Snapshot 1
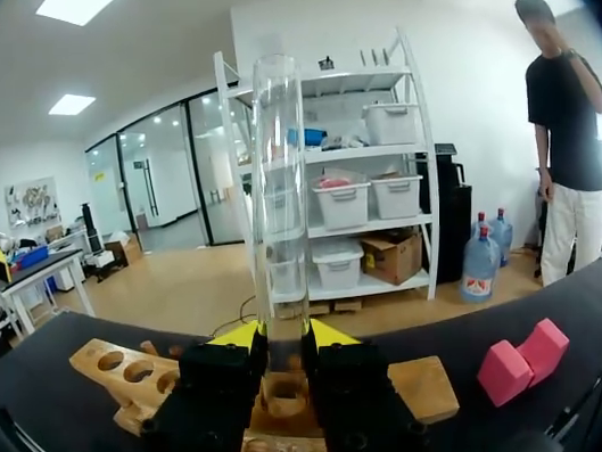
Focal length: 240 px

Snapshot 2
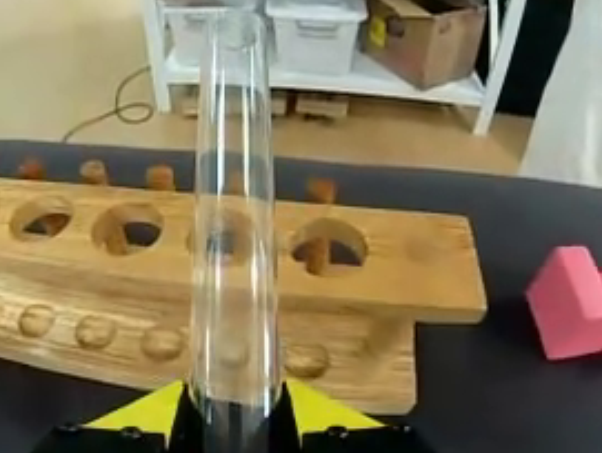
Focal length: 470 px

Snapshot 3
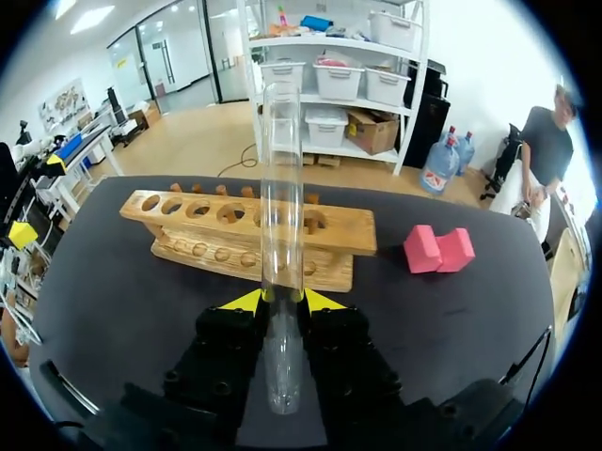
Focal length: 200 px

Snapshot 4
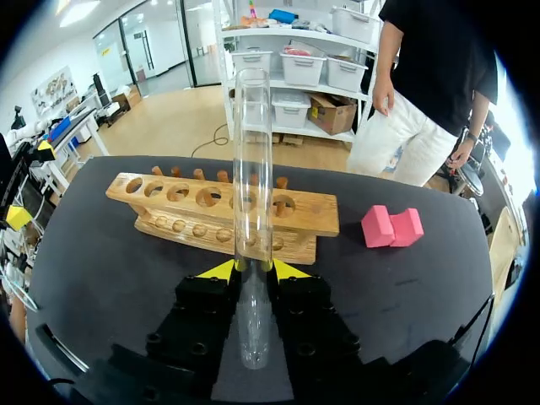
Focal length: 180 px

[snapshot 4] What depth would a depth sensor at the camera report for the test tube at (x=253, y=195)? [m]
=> 0.10 m
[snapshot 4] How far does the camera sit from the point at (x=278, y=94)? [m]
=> 1.34 m
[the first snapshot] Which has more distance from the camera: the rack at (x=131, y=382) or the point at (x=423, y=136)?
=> the point at (x=423, y=136)
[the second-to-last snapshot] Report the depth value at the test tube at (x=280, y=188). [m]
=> 0.10 m
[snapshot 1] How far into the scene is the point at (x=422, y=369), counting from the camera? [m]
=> 0.09 m
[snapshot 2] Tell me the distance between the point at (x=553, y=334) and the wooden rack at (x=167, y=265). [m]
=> 0.18 m
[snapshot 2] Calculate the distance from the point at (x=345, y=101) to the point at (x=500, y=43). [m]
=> 0.58 m
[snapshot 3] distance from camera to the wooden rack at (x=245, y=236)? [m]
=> 0.14 m
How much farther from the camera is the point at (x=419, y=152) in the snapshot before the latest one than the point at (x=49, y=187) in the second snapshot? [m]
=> 1.24 m
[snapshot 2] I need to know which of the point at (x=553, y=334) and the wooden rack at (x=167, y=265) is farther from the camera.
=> the point at (x=553, y=334)
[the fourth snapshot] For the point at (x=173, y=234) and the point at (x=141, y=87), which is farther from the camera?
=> the point at (x=141, y=87)
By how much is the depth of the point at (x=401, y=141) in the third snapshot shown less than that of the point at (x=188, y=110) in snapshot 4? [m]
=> 0.89 m
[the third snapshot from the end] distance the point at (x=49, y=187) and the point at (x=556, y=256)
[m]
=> 0.22 m
